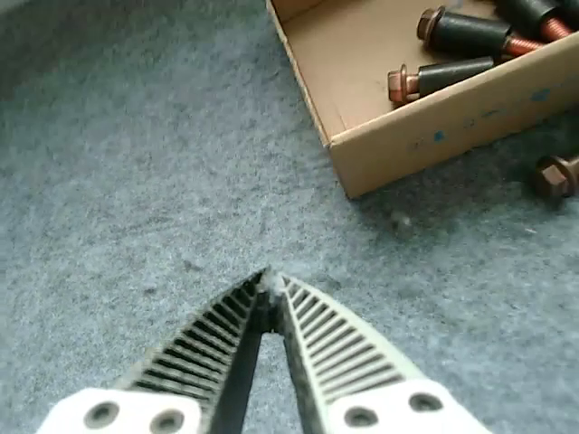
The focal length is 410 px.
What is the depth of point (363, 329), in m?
0.10
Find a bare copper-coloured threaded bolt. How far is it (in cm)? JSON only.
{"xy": [554, 29], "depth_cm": 19.8}
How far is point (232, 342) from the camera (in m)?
0.10
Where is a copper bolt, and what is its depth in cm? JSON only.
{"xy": [555, 172], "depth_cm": 17.2}
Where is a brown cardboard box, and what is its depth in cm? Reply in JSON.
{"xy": [345, 44], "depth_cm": 25.0}
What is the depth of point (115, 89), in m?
0.31
